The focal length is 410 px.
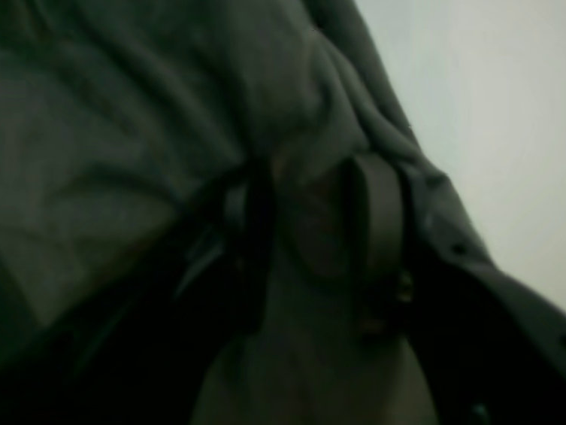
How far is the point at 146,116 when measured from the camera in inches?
4.57

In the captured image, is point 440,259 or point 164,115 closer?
point 440,259

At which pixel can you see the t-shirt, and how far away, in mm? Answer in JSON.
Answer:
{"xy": [81, 121], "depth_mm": 120}

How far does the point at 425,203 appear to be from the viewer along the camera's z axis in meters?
0.087

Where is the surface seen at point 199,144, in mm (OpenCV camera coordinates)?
(-22, -19, 113)

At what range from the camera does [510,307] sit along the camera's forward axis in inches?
2.45

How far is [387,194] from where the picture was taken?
8.9cm

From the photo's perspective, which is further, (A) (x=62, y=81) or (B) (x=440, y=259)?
(A) (x=62, y=81)

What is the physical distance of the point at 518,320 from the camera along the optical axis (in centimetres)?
5.9

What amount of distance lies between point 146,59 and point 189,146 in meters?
0.026

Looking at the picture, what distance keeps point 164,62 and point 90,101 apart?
2.4cm

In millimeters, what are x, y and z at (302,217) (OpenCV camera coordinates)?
(6, 1, 111)

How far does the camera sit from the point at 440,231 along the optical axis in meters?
0.083

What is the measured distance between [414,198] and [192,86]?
6.7 cm

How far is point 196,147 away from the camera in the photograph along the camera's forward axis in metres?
0.114

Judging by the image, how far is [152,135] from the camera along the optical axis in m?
0.116

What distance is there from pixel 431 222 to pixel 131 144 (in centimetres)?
8.2
